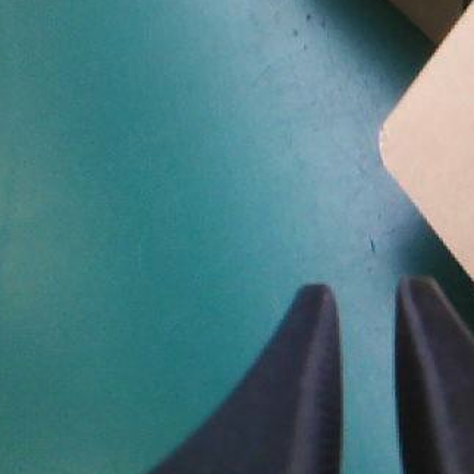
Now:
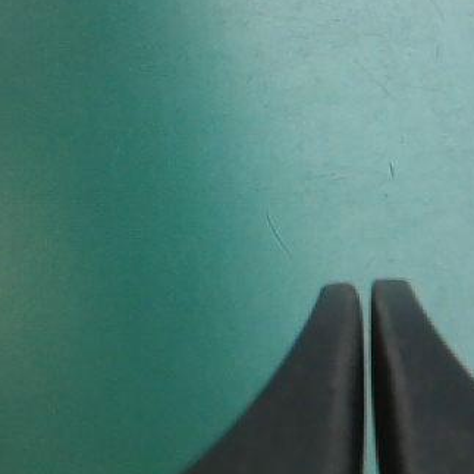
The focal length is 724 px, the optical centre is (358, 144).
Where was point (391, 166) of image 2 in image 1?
[369, 246]
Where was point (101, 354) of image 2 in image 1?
[154, 435]
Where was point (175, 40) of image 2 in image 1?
[175, 137]
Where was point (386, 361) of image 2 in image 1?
on the gripper
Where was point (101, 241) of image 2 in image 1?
[140, 336]
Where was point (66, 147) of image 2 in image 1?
[98, 252]
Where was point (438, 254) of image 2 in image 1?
hidden
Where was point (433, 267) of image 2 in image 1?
hidden
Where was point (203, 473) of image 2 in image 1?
on the gripper
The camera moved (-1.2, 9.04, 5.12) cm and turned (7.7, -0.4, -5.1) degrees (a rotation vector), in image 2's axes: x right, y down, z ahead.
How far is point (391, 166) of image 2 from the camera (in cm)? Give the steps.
Same point in image 1: (369, 246)
Lens distortion: small
Corrected for the turn = (369, 246) rotated by (-7.7, 0.4, 5.1) degrees = (361, 348)
Disparity in y = 348 - 166 = 182 px
Pixels from centre = 348 - 144 = 204 px
Depth = (focal length × move down - pixels from centre × move ahead) / disparity = (724 × 9.04 - 204 × 5.12) / 182 = (6544.96 - 1044.48) / 182 = 5500.48 / 182 = 30.2 cm
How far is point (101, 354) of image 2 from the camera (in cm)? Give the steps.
Same point in image 1: (154, 435)
Lens distortion: small
Corrected for the turn = (154, 435) rotated by (-7.7, 0.4, 5.1) degrees = (115, 533)
Disparity in y = 533 - 354 = 179 px
Pixels from centre = 533 - 144 = 389 px
Depth = (focal length × move down - pixels from centre × move ahead) / disparity = (724 × 9.04 - 389 × 5.12) / 179 = (6544.96 - 1991.68) / 179 = 4553.28 / 179 = 25.4 cm
